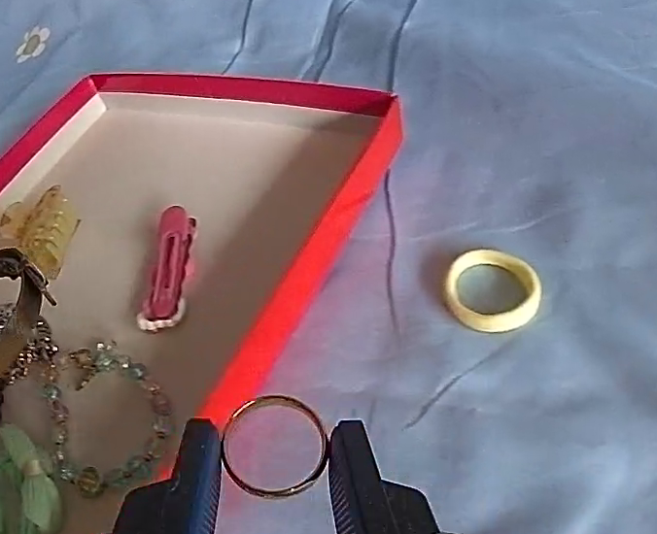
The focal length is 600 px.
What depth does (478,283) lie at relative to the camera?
22.5cm

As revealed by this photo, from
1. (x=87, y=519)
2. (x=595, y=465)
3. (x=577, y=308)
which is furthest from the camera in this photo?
(x=577, y=308)

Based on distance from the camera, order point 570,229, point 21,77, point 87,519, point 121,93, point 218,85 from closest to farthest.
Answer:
1. point 87,519
2. point 570,229
3. point 218,85
4. point 121,93
5. point 21,77

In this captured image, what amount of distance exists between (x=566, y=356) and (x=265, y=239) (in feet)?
0.44

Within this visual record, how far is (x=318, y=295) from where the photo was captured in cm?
23.8

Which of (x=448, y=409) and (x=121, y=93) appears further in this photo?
(x=121, y=93)

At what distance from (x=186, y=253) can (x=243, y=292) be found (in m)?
0.03

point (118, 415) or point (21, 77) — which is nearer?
point (118, 415)

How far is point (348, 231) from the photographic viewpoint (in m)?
0.25

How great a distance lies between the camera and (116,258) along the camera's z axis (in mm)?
273

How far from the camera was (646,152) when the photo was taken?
0.784ft

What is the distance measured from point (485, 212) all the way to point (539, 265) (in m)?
0.04

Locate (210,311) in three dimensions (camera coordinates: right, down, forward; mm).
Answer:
(-48, 18, 239)

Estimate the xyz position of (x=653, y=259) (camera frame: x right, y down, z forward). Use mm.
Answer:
(128, -4, 210)

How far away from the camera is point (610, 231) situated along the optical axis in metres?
0.23

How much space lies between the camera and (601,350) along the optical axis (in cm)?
19.2

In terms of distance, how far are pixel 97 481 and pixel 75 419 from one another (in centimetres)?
3.3

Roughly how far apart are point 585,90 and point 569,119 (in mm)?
19

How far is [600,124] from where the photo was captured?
0.26 metres

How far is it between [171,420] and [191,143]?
0.557ft

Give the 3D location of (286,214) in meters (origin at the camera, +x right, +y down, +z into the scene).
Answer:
(-0.019, -0.024, 0.268)

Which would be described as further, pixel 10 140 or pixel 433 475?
pixel 10 140

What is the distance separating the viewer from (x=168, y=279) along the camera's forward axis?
0.804 feet
